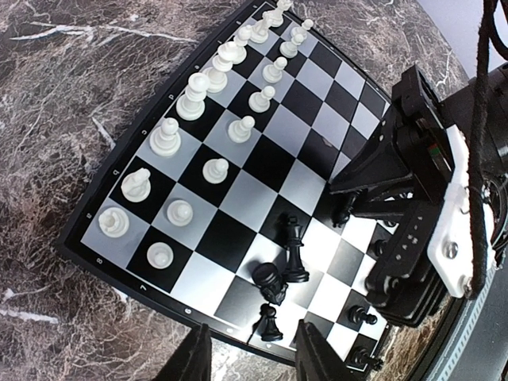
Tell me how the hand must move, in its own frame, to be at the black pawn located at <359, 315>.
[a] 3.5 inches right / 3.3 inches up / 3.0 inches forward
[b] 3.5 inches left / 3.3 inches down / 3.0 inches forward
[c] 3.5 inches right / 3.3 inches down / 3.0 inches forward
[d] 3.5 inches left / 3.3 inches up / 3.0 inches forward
c
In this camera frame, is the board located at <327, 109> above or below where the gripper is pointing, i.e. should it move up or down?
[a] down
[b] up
b
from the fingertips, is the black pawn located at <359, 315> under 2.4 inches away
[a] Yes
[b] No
b
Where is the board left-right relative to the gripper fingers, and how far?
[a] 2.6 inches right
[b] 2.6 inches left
a
